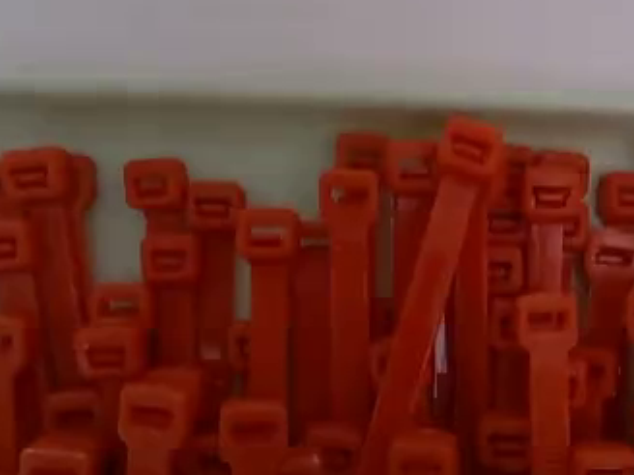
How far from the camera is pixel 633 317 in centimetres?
10.8

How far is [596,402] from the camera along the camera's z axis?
0.114m

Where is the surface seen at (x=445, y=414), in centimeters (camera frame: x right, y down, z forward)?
(2.0, 2.8, 11.6)

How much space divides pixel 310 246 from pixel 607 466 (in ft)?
0.183

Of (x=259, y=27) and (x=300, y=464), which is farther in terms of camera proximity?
(x=259, y=27)

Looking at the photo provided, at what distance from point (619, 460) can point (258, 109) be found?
0.258ft

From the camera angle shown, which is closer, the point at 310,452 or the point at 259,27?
the point at 310,452

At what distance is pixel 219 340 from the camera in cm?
12.6

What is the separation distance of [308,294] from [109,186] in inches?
1.53

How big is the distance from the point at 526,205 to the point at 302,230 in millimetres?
36

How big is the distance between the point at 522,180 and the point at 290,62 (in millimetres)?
47

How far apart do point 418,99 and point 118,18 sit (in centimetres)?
5.7

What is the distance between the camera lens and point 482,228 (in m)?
0.116

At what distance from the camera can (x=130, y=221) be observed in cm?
13.1

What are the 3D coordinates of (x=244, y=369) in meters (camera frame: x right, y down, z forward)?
(-0.011, 0.021, 0.122)

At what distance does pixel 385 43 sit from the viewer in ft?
0.446

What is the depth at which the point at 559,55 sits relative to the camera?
134 mm

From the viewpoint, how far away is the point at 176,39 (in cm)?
13.8

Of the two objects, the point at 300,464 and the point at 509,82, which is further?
the point at 509,82

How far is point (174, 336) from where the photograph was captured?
0.409ft

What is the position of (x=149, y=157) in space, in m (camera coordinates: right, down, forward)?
(-0.027, -0.013, 0.130)
